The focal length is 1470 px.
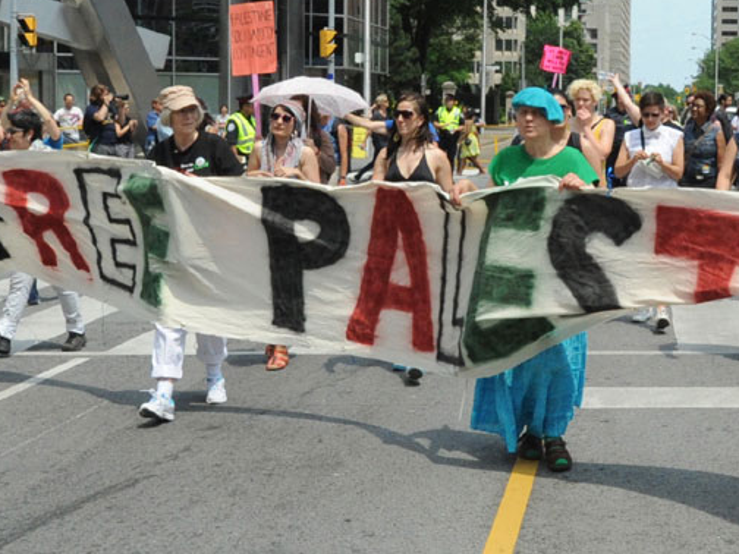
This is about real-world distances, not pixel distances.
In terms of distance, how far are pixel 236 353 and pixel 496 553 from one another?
5.82 metres

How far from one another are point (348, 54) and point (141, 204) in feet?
178

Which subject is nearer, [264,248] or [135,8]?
[264,248]

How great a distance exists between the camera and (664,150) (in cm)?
1221

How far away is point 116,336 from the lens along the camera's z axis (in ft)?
40.1

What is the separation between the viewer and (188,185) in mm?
8193

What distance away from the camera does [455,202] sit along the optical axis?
288 inches

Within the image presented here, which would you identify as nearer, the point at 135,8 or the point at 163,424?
the point at 163,424

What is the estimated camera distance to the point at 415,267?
7.52 metres

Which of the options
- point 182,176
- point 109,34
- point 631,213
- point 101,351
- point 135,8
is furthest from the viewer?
point 135,8

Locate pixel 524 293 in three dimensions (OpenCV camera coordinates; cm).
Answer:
(74, 8, 701)

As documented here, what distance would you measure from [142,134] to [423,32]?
185 ft

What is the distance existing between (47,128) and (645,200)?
6656 mm

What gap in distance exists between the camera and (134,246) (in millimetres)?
8457

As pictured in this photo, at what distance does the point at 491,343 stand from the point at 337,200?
130 cm

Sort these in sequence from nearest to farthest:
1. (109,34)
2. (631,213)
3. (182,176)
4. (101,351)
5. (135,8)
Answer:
(631,213) → (182,176) → (101,351) → (109,34) → (135,8)

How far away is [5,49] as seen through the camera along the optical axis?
4641 centimetres

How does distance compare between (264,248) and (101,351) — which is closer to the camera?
(264,248)

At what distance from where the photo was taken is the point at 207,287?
322 inches

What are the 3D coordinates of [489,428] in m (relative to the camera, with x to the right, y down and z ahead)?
(0.61, 0.77, 7.50)

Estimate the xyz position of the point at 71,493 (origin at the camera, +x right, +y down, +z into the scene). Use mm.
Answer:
(-1386, 1009, 7080)

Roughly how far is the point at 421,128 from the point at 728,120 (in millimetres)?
3887

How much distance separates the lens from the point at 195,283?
8216 millimetres
